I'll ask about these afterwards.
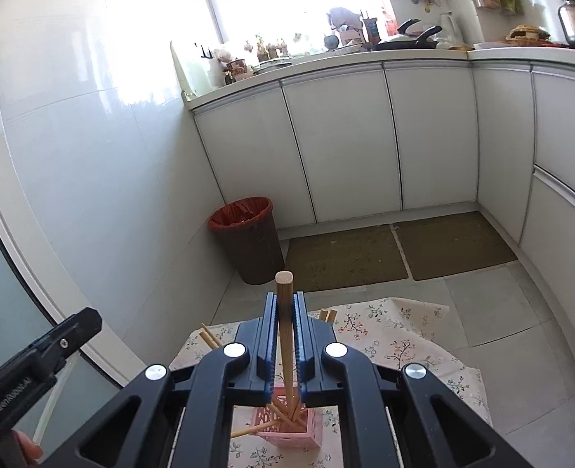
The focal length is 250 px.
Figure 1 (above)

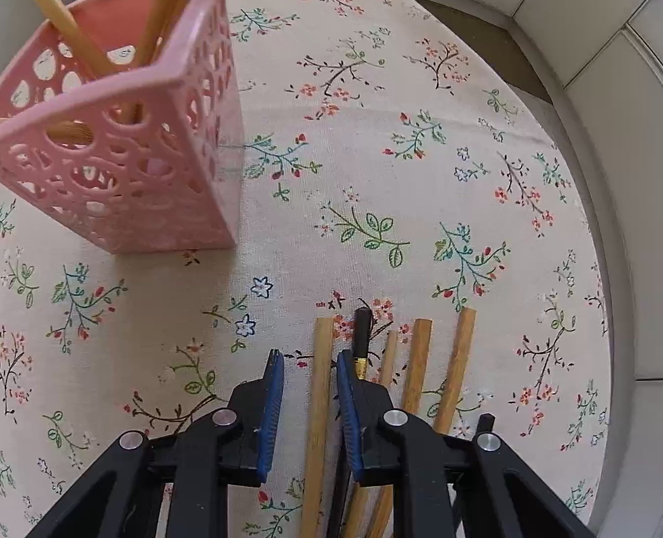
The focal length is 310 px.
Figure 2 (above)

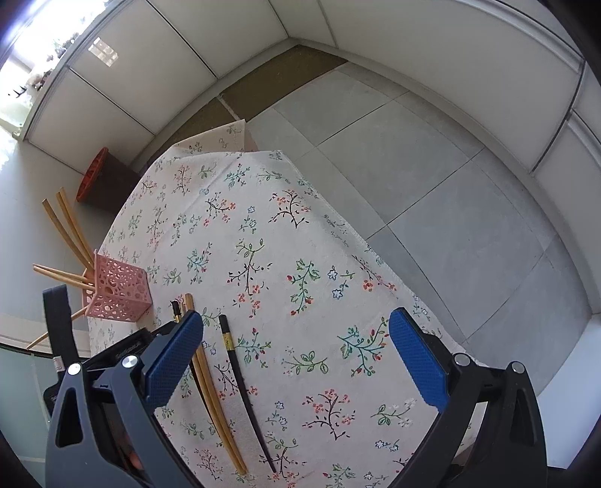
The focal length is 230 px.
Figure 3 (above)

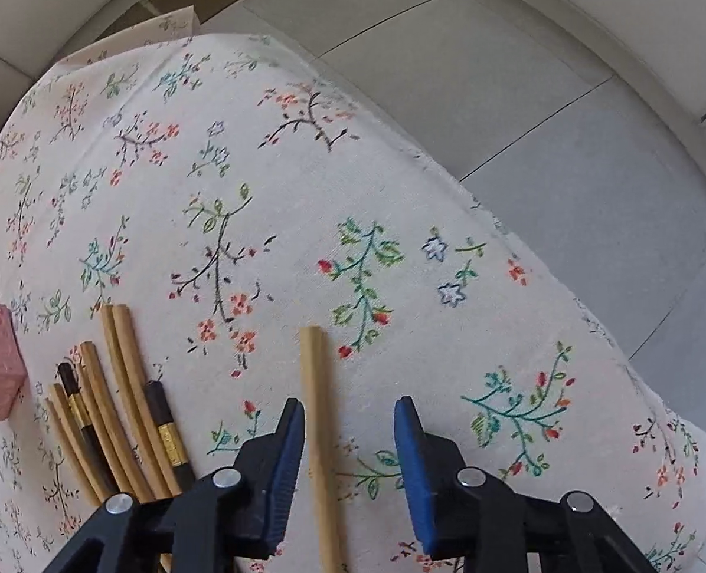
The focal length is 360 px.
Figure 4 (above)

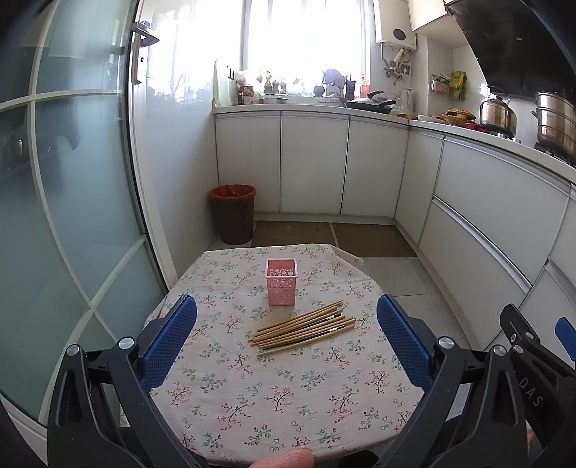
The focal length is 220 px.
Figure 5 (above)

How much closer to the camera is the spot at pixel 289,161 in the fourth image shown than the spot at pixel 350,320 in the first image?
11.6 in.

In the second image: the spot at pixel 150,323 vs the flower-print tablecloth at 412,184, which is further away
The flower-print tablecloth at 412,184.

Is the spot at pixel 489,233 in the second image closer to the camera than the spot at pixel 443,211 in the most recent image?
Yes.

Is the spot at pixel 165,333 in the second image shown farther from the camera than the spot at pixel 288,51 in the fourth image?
No.

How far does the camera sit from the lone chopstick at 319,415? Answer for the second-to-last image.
5.3 in.

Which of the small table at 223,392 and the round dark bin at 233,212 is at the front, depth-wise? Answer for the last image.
The small table.

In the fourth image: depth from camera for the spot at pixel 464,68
17.2 in.

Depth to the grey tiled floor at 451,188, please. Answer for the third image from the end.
16.9 in.

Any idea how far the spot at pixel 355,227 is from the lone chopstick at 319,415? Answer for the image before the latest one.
3.0 in.

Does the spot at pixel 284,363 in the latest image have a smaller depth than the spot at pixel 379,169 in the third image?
Yes.

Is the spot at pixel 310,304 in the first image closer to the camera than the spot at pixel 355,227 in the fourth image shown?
No.

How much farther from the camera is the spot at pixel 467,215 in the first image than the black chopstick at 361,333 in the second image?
35.2 in.

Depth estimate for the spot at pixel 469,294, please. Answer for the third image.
14.3 in.

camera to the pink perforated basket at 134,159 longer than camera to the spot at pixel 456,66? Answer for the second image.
No.

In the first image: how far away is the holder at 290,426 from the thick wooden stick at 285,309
10.9 in.

